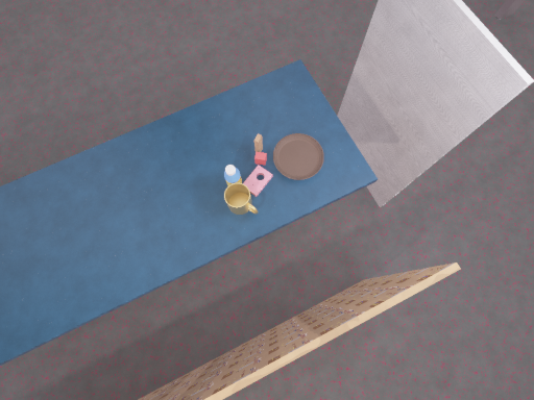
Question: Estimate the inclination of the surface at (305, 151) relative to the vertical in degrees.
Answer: 90°

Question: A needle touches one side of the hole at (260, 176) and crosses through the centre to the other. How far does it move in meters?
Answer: 0.027m

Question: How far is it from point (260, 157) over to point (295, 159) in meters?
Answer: 0.125m

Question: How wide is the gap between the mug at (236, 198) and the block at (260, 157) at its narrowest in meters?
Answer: 0.109m

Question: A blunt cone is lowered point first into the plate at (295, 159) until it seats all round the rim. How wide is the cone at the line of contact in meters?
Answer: 0.167m

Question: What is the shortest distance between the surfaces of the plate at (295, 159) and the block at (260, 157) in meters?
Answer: 0.022m

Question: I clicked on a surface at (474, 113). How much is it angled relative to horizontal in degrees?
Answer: 90°

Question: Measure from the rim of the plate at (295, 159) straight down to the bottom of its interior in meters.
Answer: 0.013m

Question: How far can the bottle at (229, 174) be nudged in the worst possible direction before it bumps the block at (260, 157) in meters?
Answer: 0.075m

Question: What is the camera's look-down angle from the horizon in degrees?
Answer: 73°

